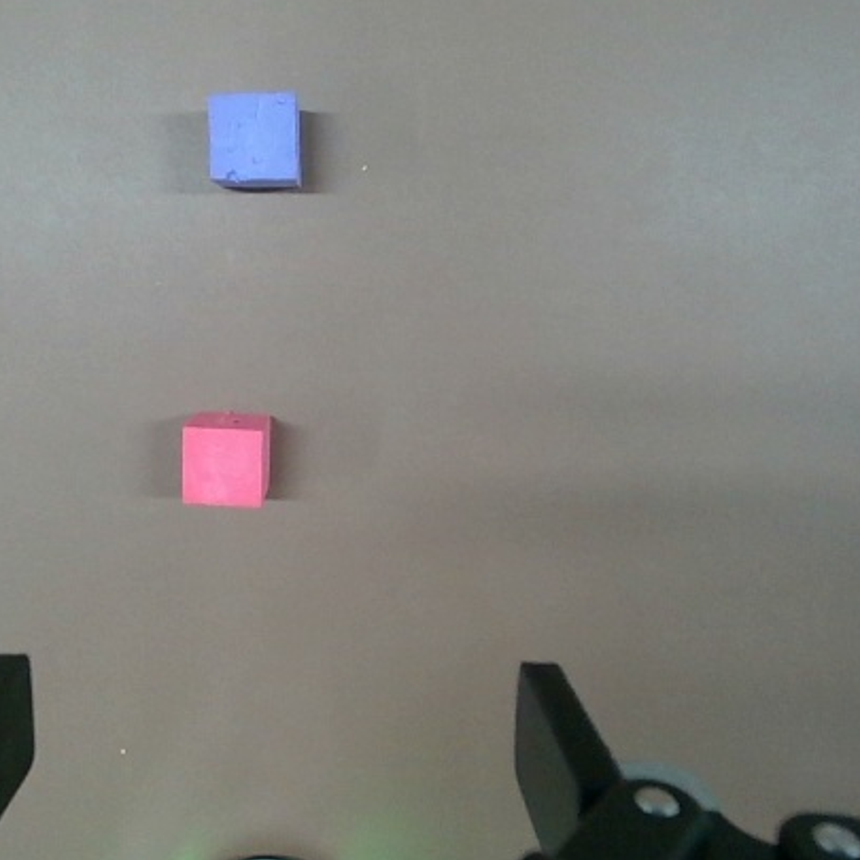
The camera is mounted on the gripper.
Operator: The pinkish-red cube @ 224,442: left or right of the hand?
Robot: left
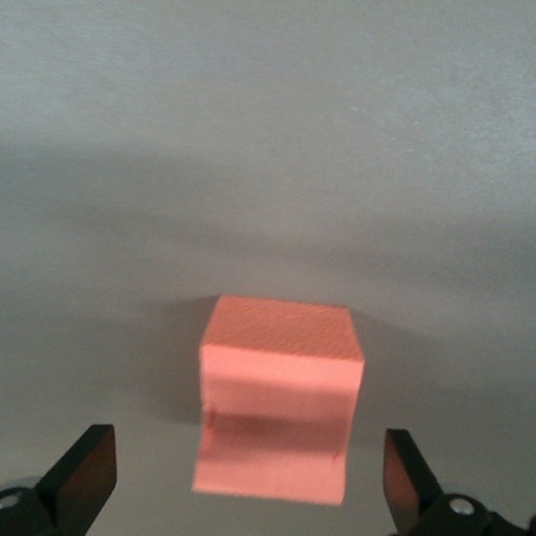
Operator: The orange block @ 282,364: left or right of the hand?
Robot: right
